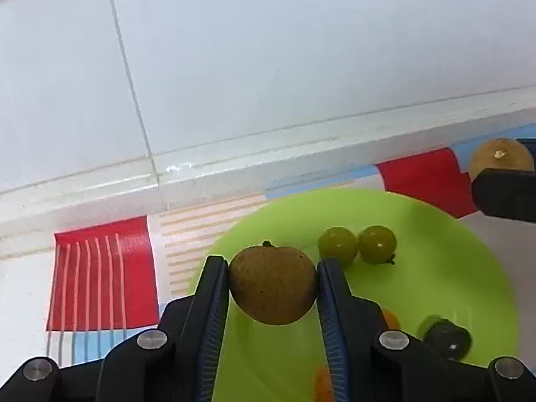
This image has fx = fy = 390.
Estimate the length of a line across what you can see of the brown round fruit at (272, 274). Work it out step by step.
Real size ≈ 2.4 cm
Edges: (272, 245), (272, 325)
Size in the image = 325 − 245 = 80 px
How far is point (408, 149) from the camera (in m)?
0.35
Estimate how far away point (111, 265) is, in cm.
27.9
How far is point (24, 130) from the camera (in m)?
0.26
